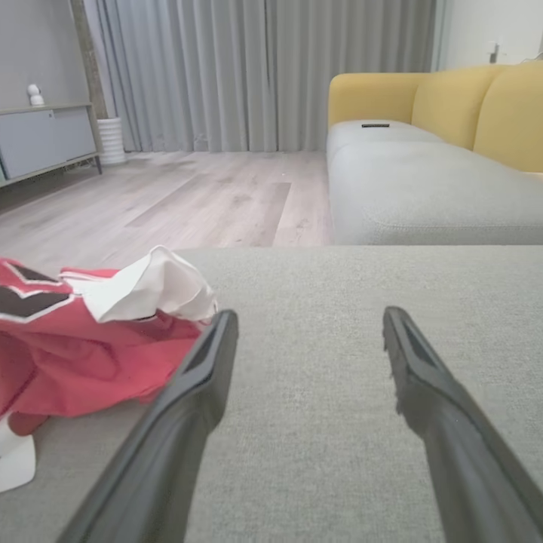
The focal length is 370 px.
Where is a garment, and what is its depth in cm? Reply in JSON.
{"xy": [4, 349], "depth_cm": 22.2}
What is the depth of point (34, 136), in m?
2.098
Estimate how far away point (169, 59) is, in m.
3.423
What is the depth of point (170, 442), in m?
0.065
